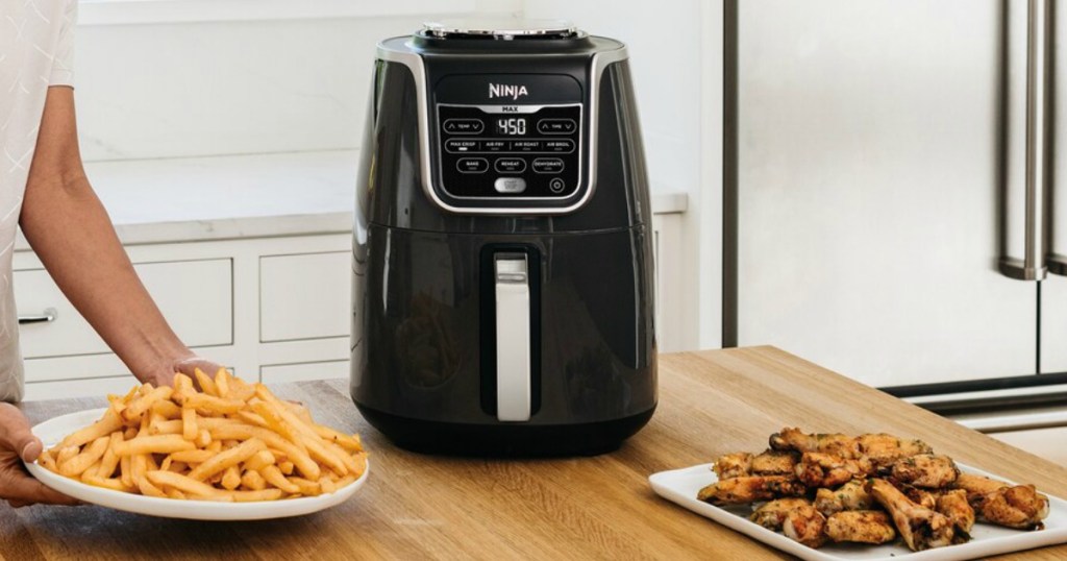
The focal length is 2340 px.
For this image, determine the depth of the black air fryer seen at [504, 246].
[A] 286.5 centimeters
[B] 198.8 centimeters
[B] 198.8 centimeters
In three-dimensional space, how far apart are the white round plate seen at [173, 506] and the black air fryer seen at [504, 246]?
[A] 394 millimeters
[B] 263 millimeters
[A] 394 millimeters
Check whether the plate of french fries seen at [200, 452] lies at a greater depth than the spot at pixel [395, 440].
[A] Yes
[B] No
[B] No
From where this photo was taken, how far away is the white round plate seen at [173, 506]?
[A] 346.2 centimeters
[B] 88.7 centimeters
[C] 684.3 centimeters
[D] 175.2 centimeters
[D] 175.2 centimeters
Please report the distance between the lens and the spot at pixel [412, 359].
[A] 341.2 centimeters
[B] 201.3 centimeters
[B] 201.3 centimeters
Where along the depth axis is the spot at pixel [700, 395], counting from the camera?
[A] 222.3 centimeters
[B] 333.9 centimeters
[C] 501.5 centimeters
[A] 222.3 centimeters
